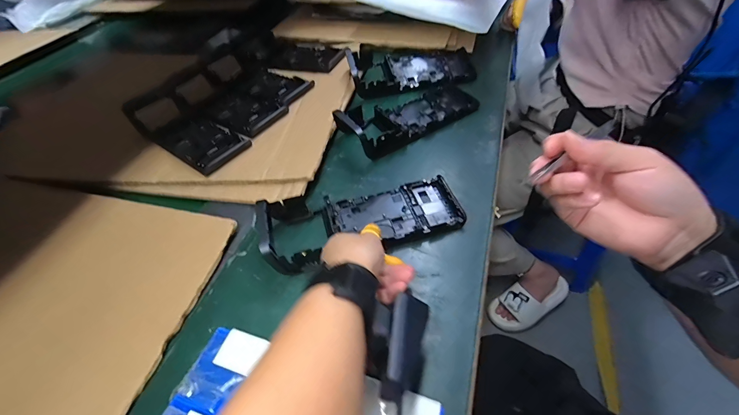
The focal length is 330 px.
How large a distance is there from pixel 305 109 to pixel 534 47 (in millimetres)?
377

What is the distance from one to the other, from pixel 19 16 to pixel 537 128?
5.078 ft

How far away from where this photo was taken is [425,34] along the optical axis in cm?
65.3

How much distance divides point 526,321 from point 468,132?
74.9cm

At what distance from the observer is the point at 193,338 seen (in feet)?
1.009

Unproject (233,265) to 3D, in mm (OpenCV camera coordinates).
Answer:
(-146, 63, 356)

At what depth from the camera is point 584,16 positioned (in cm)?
57.9

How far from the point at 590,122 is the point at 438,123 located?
1.351 feet

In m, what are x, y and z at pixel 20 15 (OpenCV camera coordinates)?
(-1.087, -0.596, 1.030)

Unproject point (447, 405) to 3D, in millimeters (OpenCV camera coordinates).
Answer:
(61, 156, 260)

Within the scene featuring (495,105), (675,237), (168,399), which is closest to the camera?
(675,237)

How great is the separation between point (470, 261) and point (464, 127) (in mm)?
225

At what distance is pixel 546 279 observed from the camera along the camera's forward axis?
3.040ft

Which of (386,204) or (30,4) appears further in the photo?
(30,4)

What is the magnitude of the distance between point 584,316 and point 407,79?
0.872m

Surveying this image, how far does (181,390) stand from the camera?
0.901 ft

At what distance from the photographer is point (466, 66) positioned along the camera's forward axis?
0.570m

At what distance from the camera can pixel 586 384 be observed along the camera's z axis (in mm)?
972

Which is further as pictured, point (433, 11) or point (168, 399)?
point (433, 11)

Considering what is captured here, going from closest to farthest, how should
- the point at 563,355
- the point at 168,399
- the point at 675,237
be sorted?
the point at 675,237, the point at 168,399, the point at 563,355

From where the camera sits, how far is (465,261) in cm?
34.7

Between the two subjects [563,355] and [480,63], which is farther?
[563,355]

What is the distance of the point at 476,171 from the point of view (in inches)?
17.21
